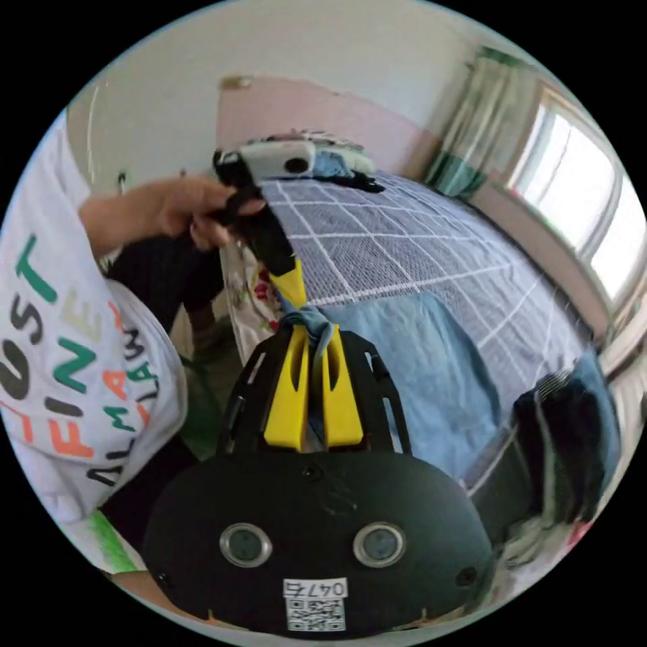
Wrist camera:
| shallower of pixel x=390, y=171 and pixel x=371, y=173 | pixel x=371, y=173 |
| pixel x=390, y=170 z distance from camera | 132 cm |
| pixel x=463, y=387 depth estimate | 23 cm |
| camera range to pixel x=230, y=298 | 30 cm |
